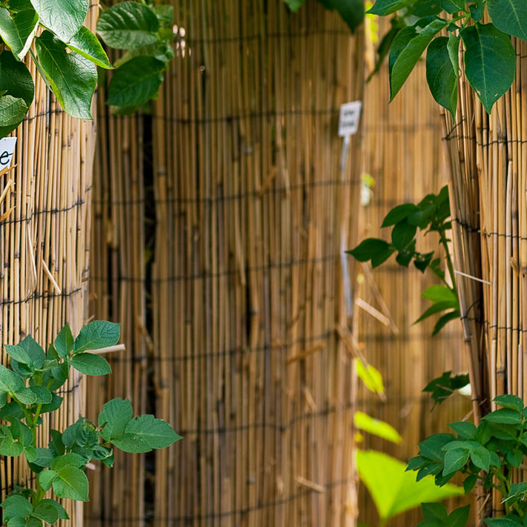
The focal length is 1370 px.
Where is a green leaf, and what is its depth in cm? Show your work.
Location: (396, 484)
Edge pixels: (356, 468), (461, 494)
Apparent size = sqrt((461 - 356)^2 + (494 - 468)^2) = 108 px
True size ≈ 15.5 cm
Distance from the camera = focal length * true size / apparent size = 1370 * 15.5 / 108 = 196.6 cm
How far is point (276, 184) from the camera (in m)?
1.688
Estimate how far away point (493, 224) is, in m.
1.310
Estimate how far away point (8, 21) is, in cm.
116.4
